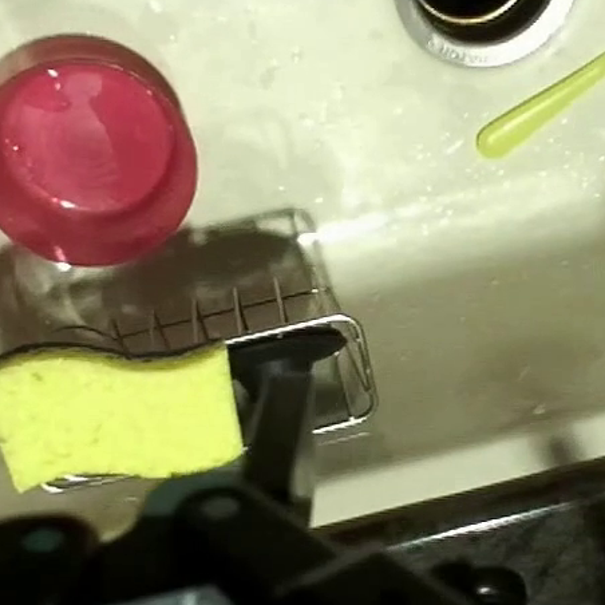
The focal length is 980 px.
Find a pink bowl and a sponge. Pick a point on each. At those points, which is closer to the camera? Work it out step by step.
Pink bowl: pixel (79, 130), depth ≈ 56.6 cm
Sponge: pixel (97, 411), depth ≈ 47.6 cm
Depths: 47.6 < 56.6
Answer: sponge
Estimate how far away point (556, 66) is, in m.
0.611
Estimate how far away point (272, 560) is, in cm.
10.4
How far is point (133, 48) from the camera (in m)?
0.554
